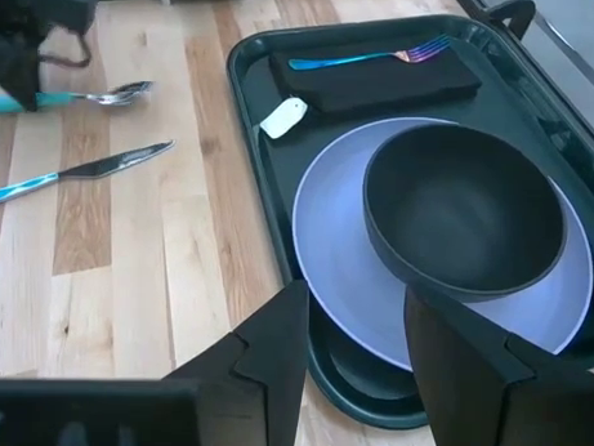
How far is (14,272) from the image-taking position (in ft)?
1.14

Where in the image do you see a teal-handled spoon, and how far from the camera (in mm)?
[50, 98], 454 mm

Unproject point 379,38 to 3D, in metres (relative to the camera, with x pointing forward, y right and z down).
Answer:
(0.537, 0.108, -0.240)

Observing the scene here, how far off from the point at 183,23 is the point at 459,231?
437 mm

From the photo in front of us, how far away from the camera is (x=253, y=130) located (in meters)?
0.42

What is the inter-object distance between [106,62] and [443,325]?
20.94 inches

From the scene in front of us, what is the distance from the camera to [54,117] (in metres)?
0.45

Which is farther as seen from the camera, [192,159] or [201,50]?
[201,50]

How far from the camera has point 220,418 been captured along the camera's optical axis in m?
0.04

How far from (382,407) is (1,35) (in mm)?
430

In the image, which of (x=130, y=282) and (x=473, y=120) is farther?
(x=473, y=120)

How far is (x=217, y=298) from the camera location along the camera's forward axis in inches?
13.55

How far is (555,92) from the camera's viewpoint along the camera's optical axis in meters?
0.48

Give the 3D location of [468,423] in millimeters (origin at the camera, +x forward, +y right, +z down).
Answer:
(70, 29, 34)

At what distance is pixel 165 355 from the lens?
31.8cm

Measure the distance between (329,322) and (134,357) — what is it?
14.8cm

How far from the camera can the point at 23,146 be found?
422 millimetres

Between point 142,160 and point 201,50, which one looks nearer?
point 142,160
